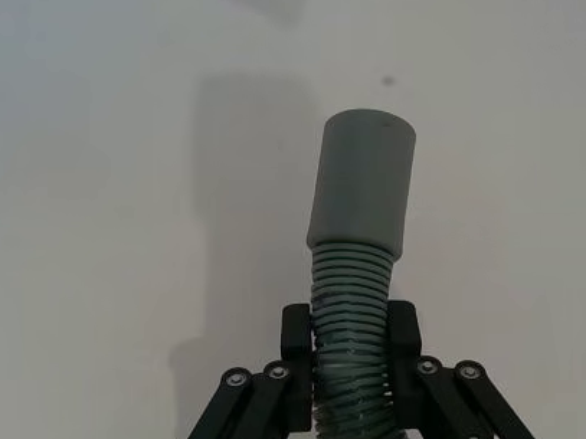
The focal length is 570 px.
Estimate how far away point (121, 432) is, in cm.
17.1
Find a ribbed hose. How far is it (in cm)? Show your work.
Pixel: (350, 272)
Edge pixels: (315, 341), (384, 339)
Size in the image = sqrt((384 - 315)**2 + (341 - 339)**2) = 69 px
Real size ~ 1.9 cm
Distance from the camera = focal length * real size / size in the image = 570 * 1.9 / 69 = 15.7 cm
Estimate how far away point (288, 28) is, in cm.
21.2
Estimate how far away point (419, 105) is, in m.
0.217
